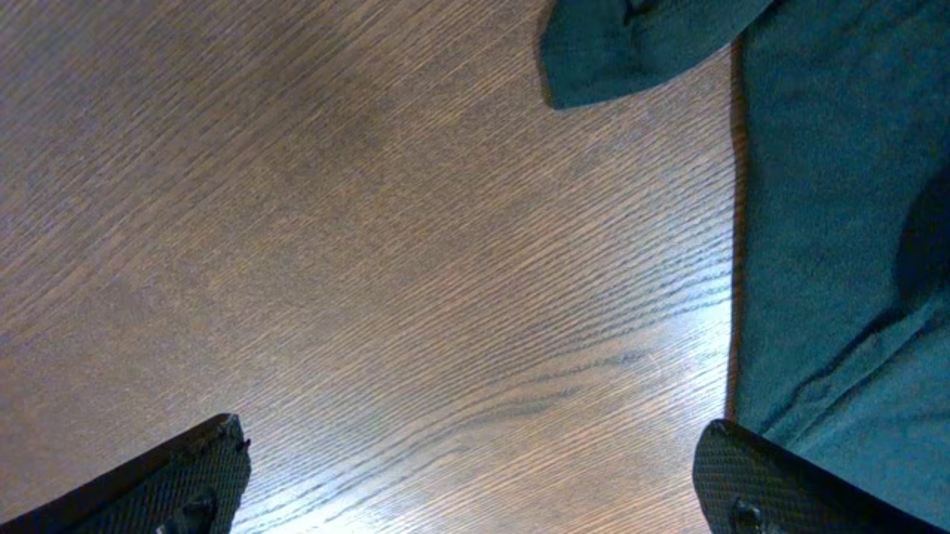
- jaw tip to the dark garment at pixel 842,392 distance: 208 millimeters.
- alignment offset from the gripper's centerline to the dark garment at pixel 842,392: 167 millimeters to the right and 70 millimeters down.
